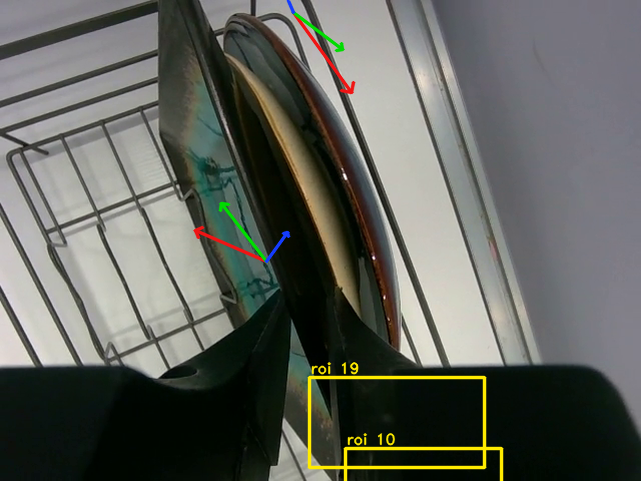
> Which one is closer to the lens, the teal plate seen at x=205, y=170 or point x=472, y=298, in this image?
Comparing the teal plate seen at x=205, y=170 and point x=472, y=298, the smaller distance from the camera belongs to the teal plate seen at x=205, y=170.
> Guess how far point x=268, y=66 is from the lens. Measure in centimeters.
The z-distance from the camera to point x=268, y=66 is 13.6 cm.
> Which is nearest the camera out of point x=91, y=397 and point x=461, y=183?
Looking at point x=91, y=397 and point x=461, y=183, the camera sits closer to point x=91, y=397.
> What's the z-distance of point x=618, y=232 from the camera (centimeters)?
In camera coordinates, point x=618, y=232 has a depth of 27.3 cm.
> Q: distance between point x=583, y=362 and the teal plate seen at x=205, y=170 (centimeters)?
The distance separating point x=583, y=362 and the teal plate seen at x=205, y=170 is roughly 36.4 cm.
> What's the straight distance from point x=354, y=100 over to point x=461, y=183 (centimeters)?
Between point x=354, y=100 and point x=461, y=183, the distance is 12.6 cm.
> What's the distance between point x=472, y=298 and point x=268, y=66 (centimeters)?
The real-world distance between point x=472, y=298 and point x=268, y=66 is approximately 31.3 cm.
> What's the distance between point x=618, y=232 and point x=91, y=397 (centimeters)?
A straight line from point x=618, y=232 to point x=91, y=397 would be 33.0 cm long.
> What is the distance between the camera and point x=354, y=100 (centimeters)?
From the lens, point x=354, y=100 is about 34.5 cm away.
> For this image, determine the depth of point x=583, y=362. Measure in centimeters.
Point x=583, y=362 appears at a camera distance of 35.7 cm.
